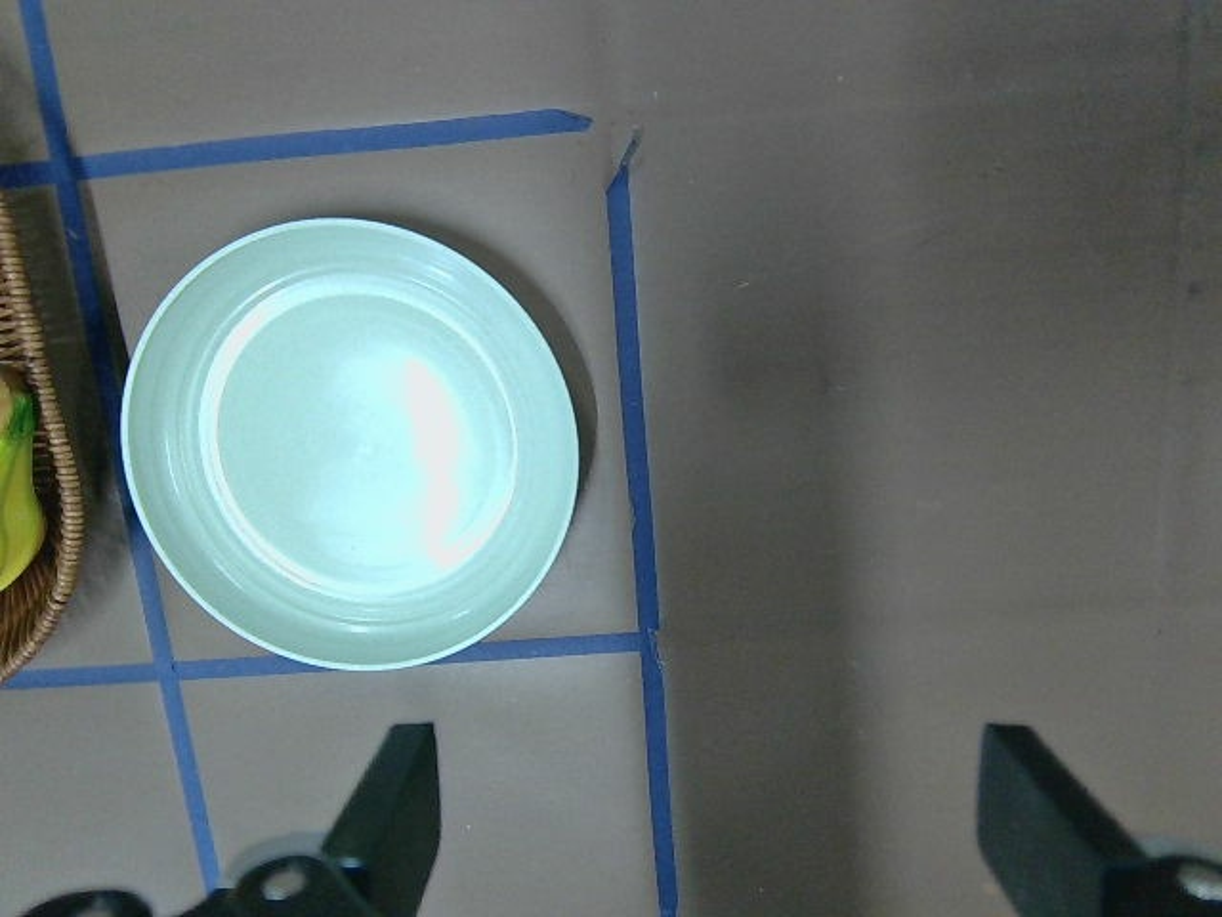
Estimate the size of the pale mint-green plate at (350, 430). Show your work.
Real span ~ 19.7 cm
Edge pixels: (123, 444), (575, 444)
Span in pixels = 575 - 123 = 452 px
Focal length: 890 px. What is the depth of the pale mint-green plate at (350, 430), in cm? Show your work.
Distance from the camera = focal length * real span / span in pixels = 890 * 19.7 / 452 = 38.8 cm
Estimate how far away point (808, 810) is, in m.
0.45
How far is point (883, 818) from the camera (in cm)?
45.4
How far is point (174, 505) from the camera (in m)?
0.40
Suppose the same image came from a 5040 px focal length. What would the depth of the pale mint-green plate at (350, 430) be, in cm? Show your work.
Distance from the camera = focal length * real span / span in pixels = 5040 * 19.7 / 452 = 219.7 cm
